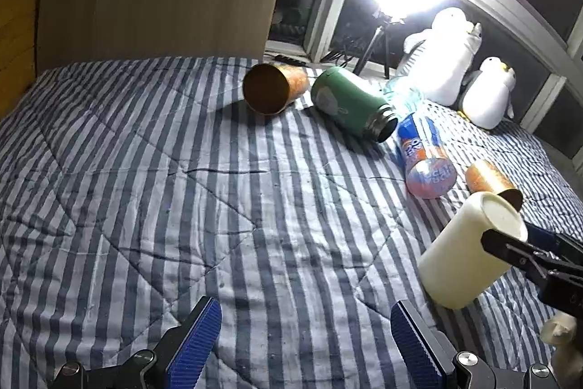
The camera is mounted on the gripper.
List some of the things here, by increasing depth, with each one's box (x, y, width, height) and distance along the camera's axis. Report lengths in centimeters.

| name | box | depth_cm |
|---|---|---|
| brown cup | [465, 159, 58, 52] | 34.2 |
| brown cup | [243, 63, 66, 52] | 35.0 |
| green bottle | [311, 66, 87, 76] | 35.2 |
| clear plastic bottle | [382, 76, 43, 44] | 41.6 |
| penguin plush toy | [396, 7, 85, 100] | 54.3 |
| penguin plush toy | [458, 57, 58, 73] | 56.3 |

